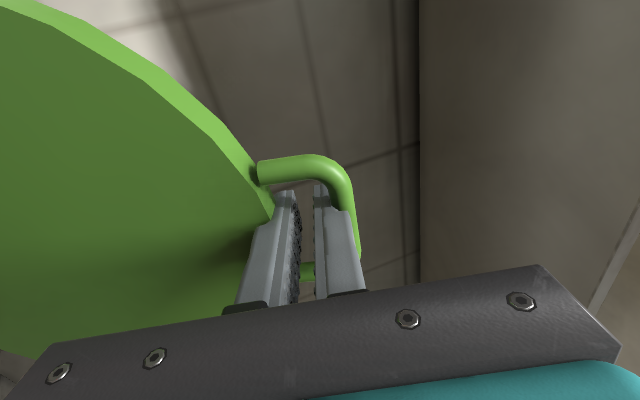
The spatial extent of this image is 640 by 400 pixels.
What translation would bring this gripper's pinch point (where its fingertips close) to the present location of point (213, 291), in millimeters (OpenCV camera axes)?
(-48, 45, 3)

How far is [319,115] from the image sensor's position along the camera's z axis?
1.135 ft

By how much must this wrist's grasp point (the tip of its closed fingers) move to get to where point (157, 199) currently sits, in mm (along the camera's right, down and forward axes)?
(-59, -2, -31)

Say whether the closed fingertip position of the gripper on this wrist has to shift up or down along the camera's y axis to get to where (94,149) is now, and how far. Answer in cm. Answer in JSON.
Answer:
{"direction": "up", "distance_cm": 2.0}

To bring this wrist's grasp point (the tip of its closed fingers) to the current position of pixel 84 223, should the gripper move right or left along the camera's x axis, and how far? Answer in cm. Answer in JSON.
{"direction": "left", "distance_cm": 9.6}

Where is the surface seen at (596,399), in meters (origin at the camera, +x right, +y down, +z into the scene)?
(0.036, 0.026, 0.040)

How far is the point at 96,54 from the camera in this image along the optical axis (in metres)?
0.090

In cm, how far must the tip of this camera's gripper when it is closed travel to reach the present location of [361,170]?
26.0

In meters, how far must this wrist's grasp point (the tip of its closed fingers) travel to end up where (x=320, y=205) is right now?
0.025

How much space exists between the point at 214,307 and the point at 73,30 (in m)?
0.132

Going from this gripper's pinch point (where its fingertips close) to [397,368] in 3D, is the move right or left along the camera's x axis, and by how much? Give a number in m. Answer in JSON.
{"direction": "right", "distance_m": 0.019}

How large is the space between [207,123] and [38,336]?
0.633 feet

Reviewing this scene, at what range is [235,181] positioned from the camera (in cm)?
11.5

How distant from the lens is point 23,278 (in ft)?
0.507

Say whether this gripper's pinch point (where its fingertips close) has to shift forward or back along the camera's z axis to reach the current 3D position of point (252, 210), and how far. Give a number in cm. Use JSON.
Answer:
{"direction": "back", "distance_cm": 2.9}

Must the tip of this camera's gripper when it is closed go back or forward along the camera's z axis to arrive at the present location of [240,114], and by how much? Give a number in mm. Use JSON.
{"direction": "forward", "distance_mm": 165}

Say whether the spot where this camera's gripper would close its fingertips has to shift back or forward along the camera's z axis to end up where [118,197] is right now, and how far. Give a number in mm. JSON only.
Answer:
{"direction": "back", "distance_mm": 31}

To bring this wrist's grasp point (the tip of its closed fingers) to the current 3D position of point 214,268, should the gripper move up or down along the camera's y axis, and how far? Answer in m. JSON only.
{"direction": "down", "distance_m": 0.031}

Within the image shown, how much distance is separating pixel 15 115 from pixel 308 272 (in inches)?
4.97

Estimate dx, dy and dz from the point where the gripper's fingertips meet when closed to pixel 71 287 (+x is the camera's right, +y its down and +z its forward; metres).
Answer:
(-0.123, 0.044, 0.005)
